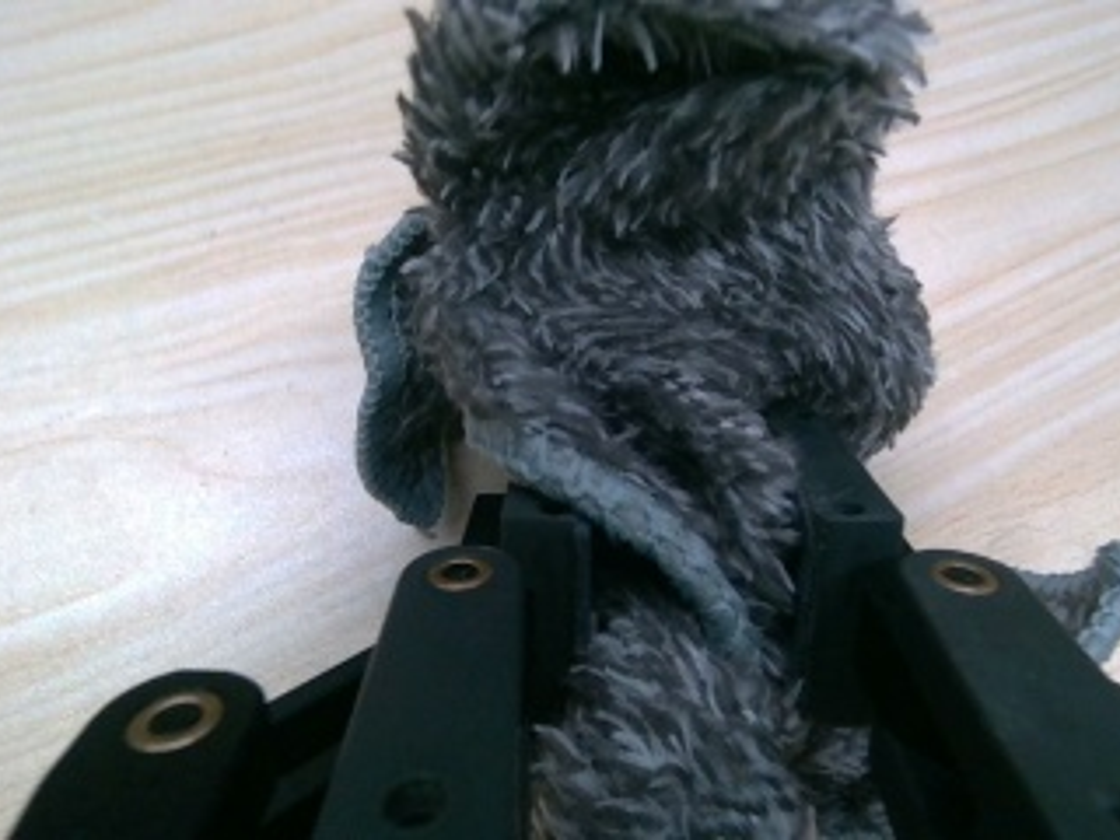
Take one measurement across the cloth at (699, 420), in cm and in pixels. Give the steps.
Actual size ≈ 7.0 cm
Edges: (358, 420), (908, 420)
Apparent size = 908 − 358 = 550 px
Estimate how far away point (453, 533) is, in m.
0.109
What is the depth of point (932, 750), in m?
0.063
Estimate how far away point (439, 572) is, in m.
0.072
